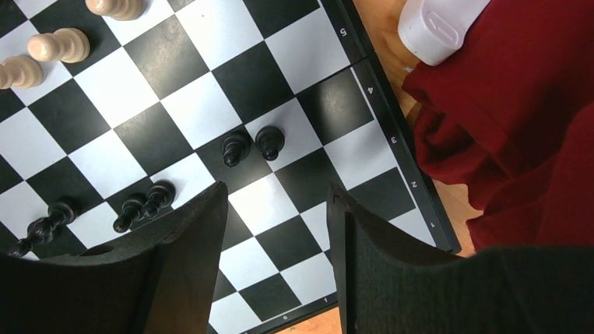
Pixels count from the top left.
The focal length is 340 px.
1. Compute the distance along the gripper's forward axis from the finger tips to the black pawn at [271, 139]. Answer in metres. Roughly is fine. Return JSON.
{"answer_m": 0.03}
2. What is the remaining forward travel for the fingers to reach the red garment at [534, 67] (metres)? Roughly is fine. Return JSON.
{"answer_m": 0.03}
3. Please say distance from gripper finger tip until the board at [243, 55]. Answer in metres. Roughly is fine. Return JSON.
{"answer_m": 0.07}
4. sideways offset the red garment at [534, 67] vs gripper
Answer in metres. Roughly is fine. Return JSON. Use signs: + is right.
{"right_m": 0.11}
